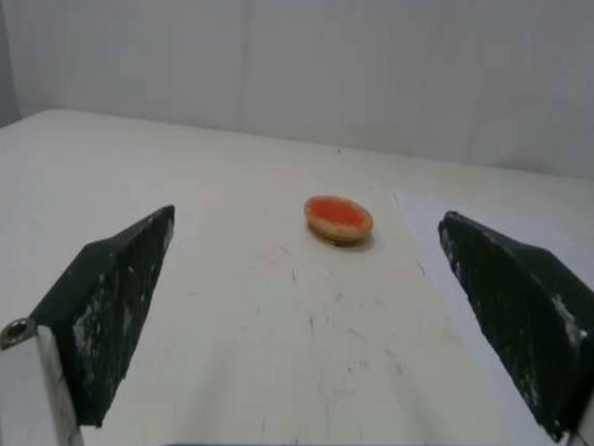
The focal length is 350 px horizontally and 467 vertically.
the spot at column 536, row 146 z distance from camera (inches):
24.1
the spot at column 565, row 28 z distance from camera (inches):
21.7
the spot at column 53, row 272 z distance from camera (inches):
11.0
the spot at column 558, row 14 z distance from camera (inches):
21.4
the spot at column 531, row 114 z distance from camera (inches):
23.4
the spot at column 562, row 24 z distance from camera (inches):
21.6
